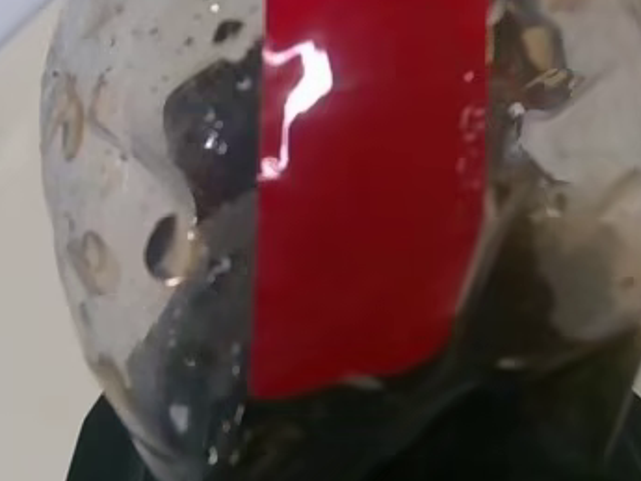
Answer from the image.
the depth at the red label strip located at column 368, row 75? (in m) Leave out the unit. -> 0.056
Tell me the distance from the camera to the spot at pixel column 101, row 470. (in m) Leave out the unit. -> 0.068
Quick one: depth of the spot at pixel column 303, row 335? (in m) Leave out the unit. -> 0.057
How far away does the spot at pixel column 376, row 184 sit from the point where this was shot? (in m) Leave out the unit. -> 0.056
0.1m — is the spot at pixel column 355, row 203 closer than that to the camera? -> yes
